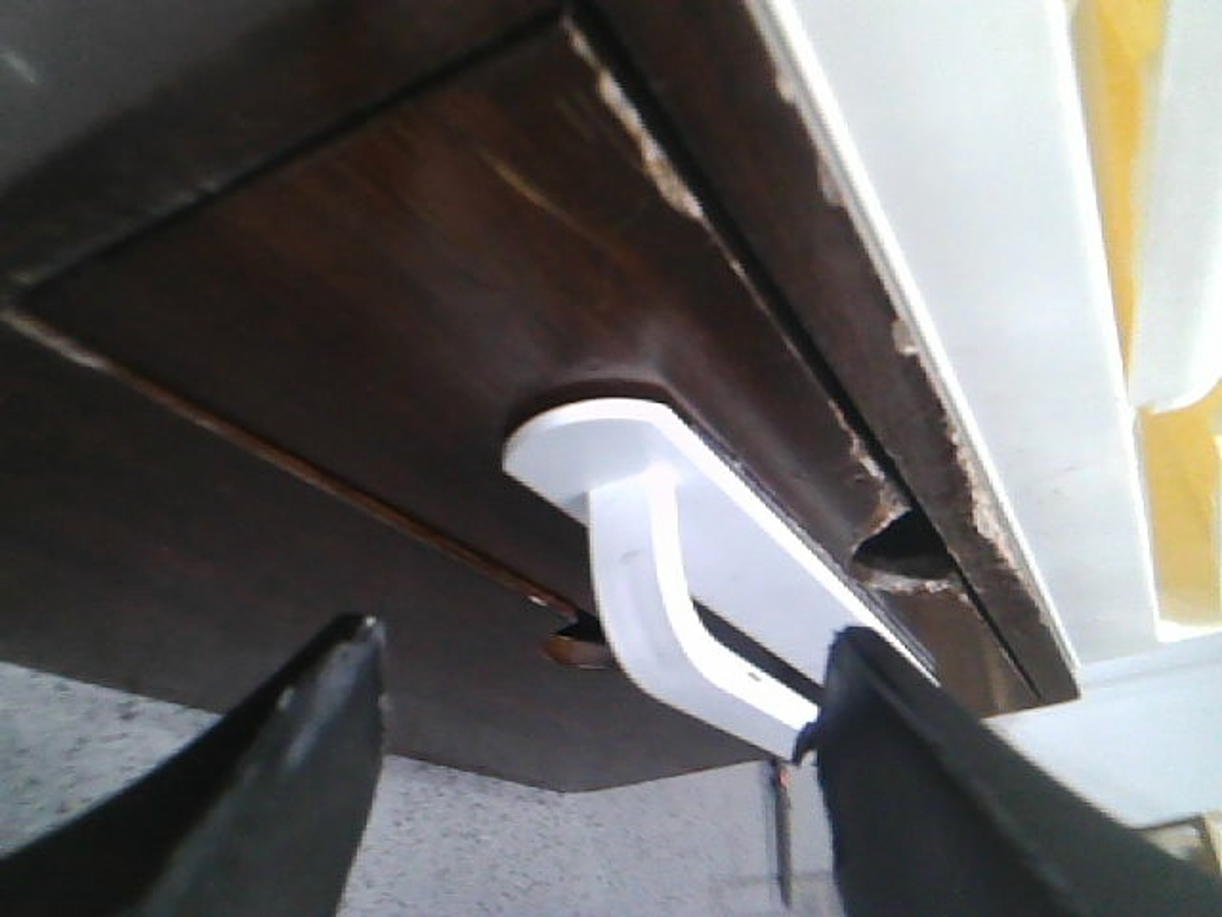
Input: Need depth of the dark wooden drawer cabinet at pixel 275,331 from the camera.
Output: That's 124 mm.
